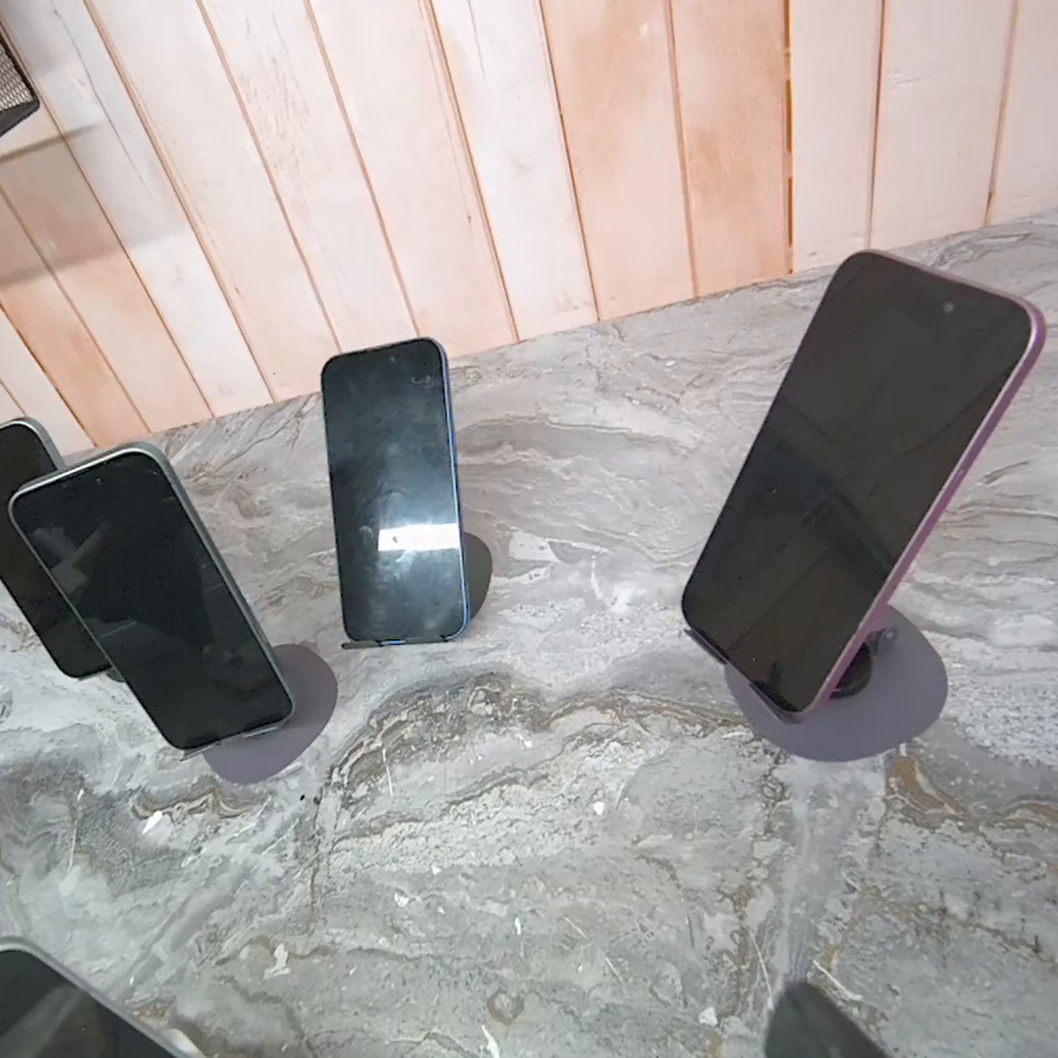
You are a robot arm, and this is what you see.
Operator: If the camera had to face the phone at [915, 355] squarely, which way would it rotate, right or left?
Robot: right
Operator: If the image were mistakenly rotated 180 degrees, which side of centre would the phone land on, right or left?
Robot: left
